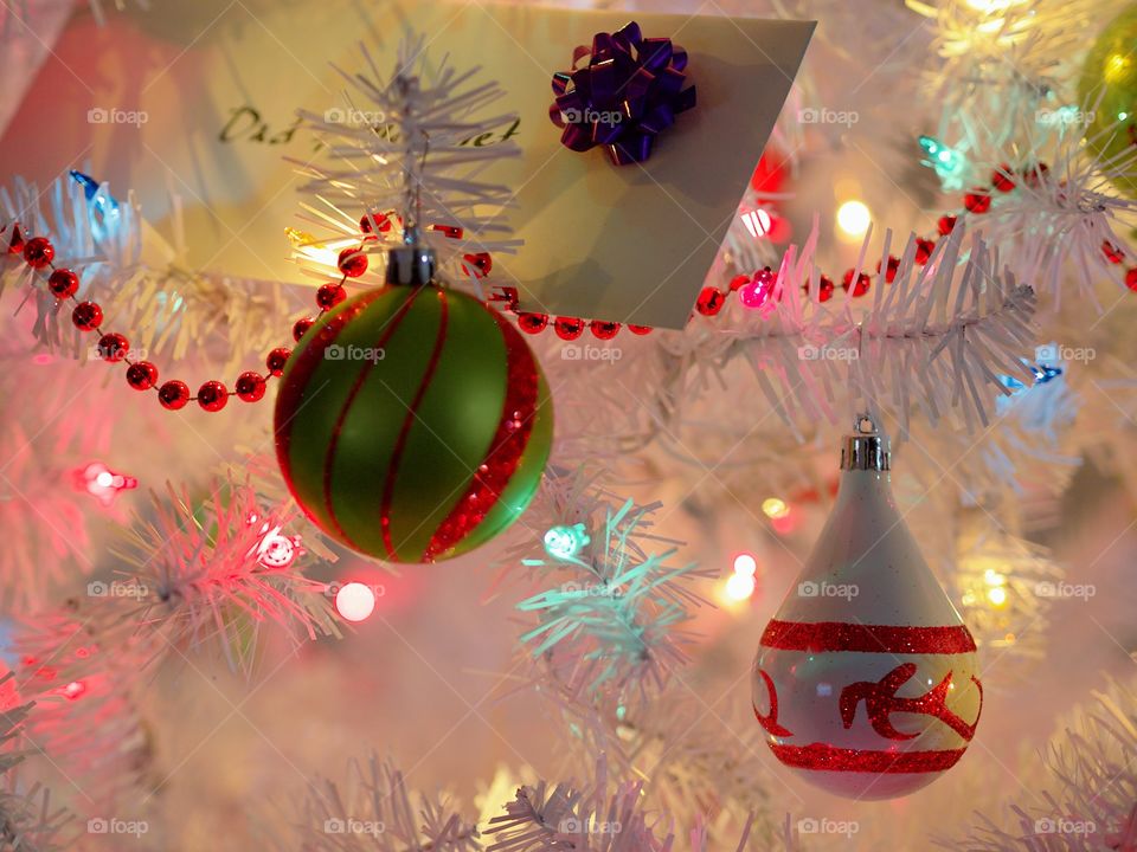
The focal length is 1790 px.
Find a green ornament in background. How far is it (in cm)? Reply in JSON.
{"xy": [412, 419], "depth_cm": 37.6}
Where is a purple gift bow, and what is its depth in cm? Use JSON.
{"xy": [621, 94], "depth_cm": 43.2}
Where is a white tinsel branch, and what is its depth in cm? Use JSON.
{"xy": [885, 341], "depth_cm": 44.1}
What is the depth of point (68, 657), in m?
0.481
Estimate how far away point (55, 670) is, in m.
0.471
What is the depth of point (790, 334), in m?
0.459
